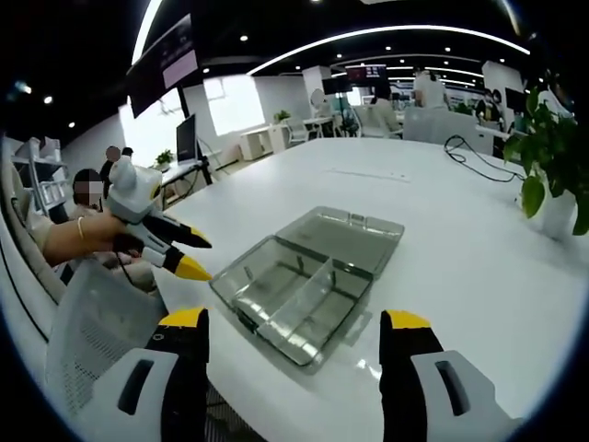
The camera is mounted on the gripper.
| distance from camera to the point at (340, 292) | 0.23 metres |
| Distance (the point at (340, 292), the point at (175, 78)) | 1.01 metres |
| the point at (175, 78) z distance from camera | 0.56 metres |
